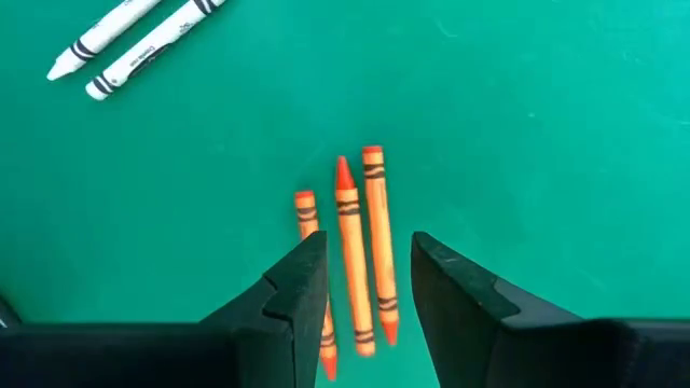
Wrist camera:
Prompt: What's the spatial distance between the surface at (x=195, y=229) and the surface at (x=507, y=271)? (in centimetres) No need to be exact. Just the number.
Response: 15

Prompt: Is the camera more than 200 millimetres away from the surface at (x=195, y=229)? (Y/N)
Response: N.

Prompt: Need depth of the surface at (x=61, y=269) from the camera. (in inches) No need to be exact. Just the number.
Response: 7

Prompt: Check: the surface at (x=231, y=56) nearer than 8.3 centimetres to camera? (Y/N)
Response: N.

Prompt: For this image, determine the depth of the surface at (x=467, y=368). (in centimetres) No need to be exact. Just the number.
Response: 7

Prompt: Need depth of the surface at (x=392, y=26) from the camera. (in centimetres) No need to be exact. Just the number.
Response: 15

